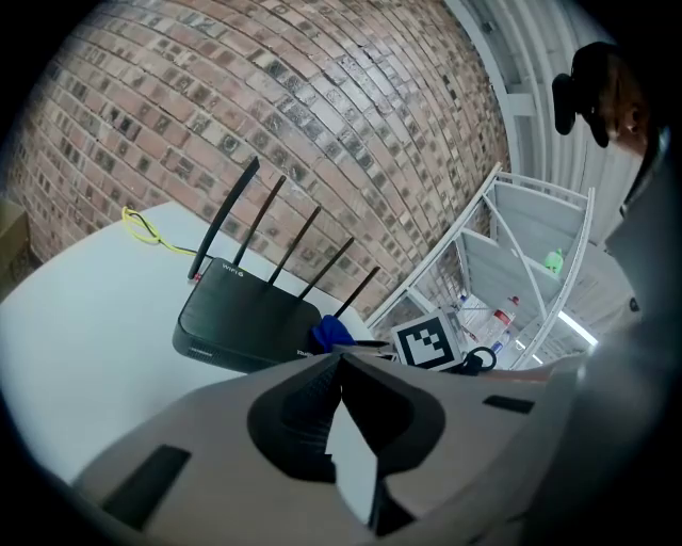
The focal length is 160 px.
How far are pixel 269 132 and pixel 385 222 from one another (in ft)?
1.648

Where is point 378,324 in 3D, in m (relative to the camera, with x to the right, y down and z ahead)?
(0.243, 0.345, 0.978)

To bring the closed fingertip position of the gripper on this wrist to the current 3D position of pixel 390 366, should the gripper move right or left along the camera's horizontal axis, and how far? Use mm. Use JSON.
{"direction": "right", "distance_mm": 20}

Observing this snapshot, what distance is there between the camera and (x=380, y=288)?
2.644ft

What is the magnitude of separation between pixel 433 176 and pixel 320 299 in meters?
0.712

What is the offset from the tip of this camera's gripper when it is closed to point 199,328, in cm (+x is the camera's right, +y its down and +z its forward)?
(-15.8, 0.9, 2.4)

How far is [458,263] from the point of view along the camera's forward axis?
103.6 cm

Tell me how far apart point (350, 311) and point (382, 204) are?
1.553 feet

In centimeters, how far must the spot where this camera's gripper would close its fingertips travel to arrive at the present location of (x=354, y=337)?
44.7

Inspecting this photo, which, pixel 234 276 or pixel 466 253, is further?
pixel 466 253

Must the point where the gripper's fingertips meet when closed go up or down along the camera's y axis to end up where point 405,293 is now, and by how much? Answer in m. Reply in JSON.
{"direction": "down", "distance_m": 0.067}

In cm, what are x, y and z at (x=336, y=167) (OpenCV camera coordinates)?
(-1.4, -32.2, 45.6)

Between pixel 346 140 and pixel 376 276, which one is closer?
pixel 346 140

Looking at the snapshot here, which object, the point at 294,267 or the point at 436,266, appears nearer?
the point at 294,267

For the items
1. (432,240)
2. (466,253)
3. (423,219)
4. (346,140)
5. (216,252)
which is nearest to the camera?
(216,252)

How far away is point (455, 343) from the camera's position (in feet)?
0.470

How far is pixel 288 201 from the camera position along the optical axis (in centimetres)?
45.3

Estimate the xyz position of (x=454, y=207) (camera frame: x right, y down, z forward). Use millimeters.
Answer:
(621, -344, 741)

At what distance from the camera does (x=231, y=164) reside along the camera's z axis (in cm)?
34.2

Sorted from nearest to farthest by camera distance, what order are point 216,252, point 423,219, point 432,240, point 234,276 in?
point 234,276
point 216,252
point 423,219
point 432,240

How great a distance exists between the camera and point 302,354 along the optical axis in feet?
0.735

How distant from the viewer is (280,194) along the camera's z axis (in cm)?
43.5

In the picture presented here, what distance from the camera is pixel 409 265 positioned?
0.807 m

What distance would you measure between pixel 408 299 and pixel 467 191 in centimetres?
73.9

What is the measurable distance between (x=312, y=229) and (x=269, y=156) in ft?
0.855

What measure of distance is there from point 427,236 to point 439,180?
27.6 centimetres

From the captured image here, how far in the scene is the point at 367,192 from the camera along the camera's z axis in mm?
533
